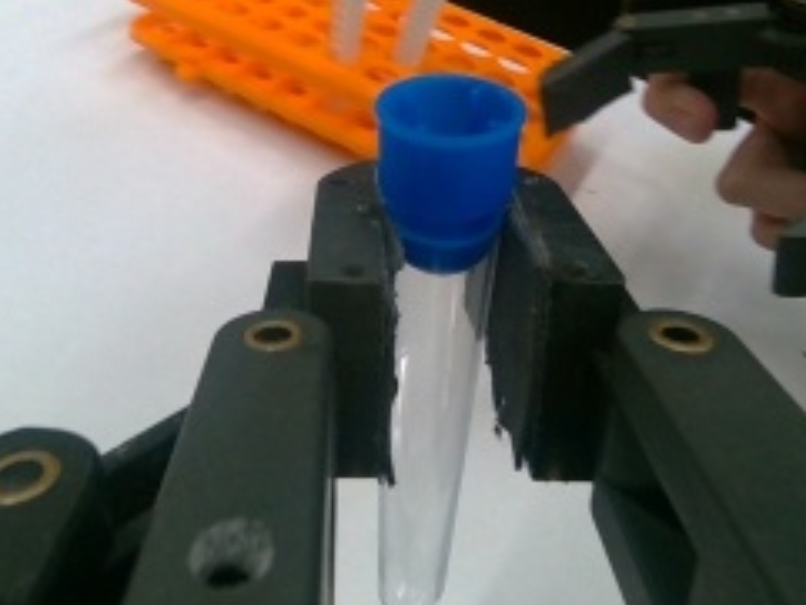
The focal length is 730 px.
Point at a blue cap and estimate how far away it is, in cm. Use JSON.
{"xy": [449, 115], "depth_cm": 9.9}
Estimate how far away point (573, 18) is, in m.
1.079
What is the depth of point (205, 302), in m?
0.287
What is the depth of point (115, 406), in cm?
24.5
